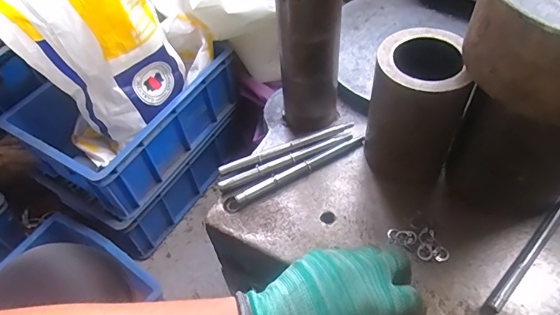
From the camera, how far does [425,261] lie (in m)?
0.388

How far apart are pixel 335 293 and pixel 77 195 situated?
28.41 inches

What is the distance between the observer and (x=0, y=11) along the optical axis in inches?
24.47

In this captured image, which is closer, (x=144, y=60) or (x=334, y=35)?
(x=334, y=35)

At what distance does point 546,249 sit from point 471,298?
0.092 m

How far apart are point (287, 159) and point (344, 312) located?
7.86 inches

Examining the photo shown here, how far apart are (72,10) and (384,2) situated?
1.549ft

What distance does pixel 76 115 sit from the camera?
882 mm

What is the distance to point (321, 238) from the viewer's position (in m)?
0.410

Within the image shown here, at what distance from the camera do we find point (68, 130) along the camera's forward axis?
885 mm

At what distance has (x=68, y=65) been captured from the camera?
718 millimetres

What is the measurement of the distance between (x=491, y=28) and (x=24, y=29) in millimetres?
673

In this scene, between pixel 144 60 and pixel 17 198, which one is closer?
pixel 144 60

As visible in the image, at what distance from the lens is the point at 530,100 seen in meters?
0.284

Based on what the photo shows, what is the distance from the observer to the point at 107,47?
2.251 feet

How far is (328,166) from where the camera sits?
0.465 metres

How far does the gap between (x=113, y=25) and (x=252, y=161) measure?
37.8 cm

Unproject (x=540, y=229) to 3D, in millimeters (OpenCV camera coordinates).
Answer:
(249, 69, 393)

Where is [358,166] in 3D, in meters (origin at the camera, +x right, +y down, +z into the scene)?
(0.088, 0.011, 0.463)

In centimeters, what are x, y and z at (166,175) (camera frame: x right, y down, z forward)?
(-23.0, 3.6, 83.3)

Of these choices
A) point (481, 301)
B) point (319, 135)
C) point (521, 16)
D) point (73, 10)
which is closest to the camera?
point (521, 16)

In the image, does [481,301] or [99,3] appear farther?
[99,3]

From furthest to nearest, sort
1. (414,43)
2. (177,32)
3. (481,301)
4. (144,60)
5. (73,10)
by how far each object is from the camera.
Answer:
(177,32) > (144,60) > (73,10) > (414,43) > (481,301)
